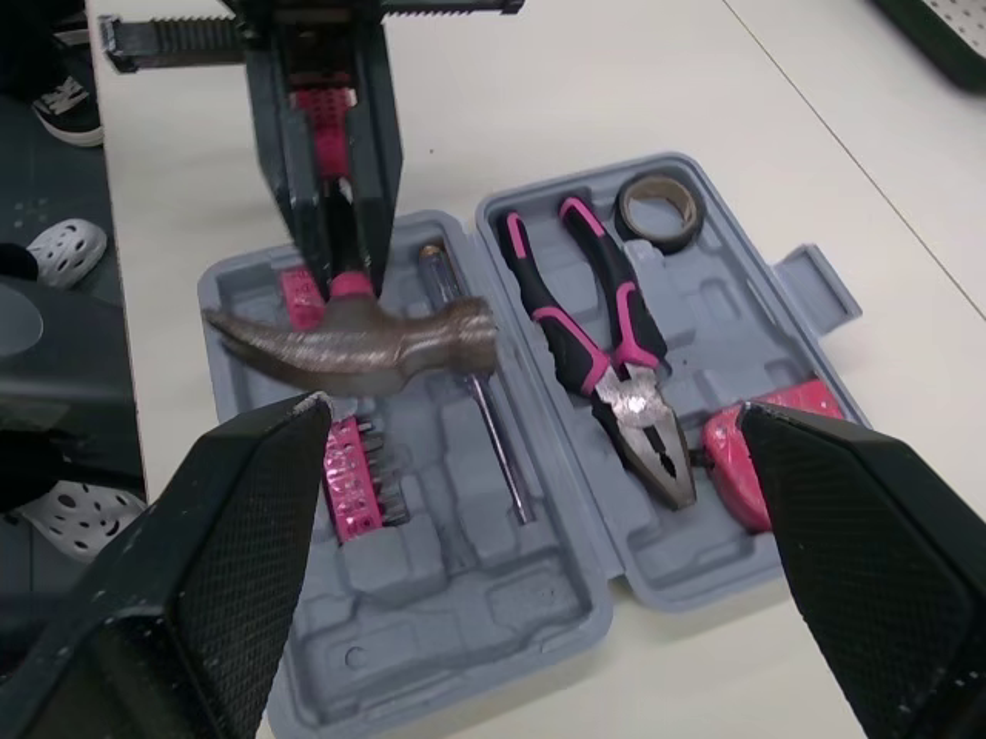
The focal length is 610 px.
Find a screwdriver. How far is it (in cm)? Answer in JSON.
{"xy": [442, 288], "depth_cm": 27.0}
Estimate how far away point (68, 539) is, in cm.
81.2
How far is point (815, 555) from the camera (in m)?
0.081
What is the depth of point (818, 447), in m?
0.079
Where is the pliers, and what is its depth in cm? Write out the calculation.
Position in the image: (618, 381)
Edges: (557, 377), (659, 332)
Apparent size = √((659 − 557)² + (377 − 332)²) = 111 px
Physical size ≈ 4.9 cm
Distance from the camera = focal length × physical size ÷ apparent size = 610 × 4.9 ÷ 111 = 26.9 cm
